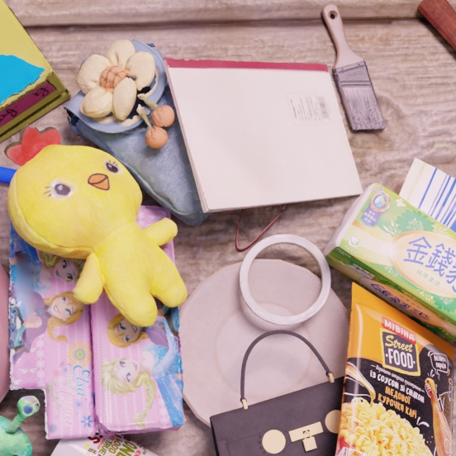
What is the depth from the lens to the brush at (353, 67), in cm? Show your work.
Edges: (328, 3), (368, 131)
Actual size across the view ≈ 14.6 cm
Apparent size = sqrt((368 - 328)^2 + (131 - 3)^2) = 134 px
Focal length ≈ 760 px
Distance from the camera = focal length * actual size / apparent size = 760 * 14.6 / 134 = 82.8 cm
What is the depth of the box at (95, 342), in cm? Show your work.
Edges: (63, 257), (63, 439)
Actual size across the view ≈ 17.6 cm
Apparent size = 439 - 257 = 182 px
Distance from the camera = focal length * actual size / apparent size = 760 * 17.6 / 182 = 73.5 cm
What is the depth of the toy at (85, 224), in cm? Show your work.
Edges: (39, 149), (180, 305)
Actual size across the view ≈ 19.4 cm
Apparent size = sqrt((180 - 39)^2 + (305 - 149)^2) = 210 px
Distance from the camera = focal length * actual size / apparent size = 760 * 19.4 / 210 = 70.2 cm
